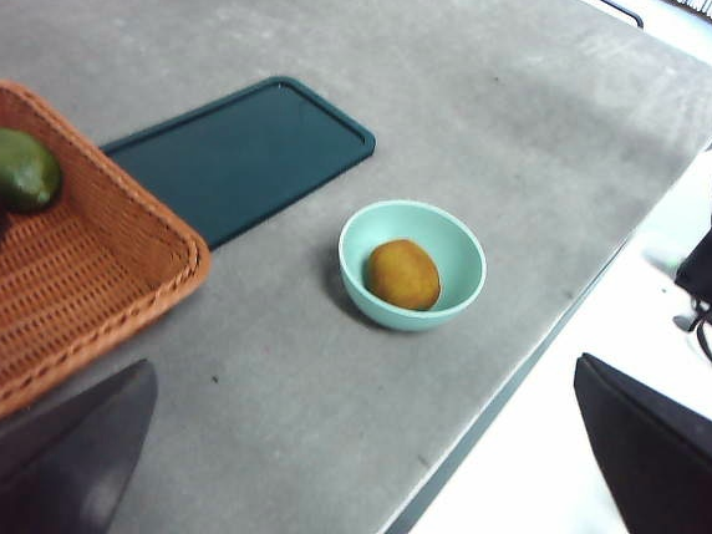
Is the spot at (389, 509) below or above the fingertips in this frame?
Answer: The spot at (389, 509) appears below the fingertips in the frame.
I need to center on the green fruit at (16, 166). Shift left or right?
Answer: Left, as far as I can tell.
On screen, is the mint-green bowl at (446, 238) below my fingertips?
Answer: No.
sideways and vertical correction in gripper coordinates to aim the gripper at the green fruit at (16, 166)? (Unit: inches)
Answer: To line the gripper up with the green fruit at (16, 166) in its own frame, it should move 10.7 inches left and 1.2 inches down.
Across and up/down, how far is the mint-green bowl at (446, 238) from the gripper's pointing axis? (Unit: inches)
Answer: It's 2.7 inches right and 4.1 inches down in the gripper's frame.
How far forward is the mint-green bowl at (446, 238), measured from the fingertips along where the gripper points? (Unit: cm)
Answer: 35.6 centimetres along the approach axis.
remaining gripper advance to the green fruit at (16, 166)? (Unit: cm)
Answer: 32.2 centimetres ahead.
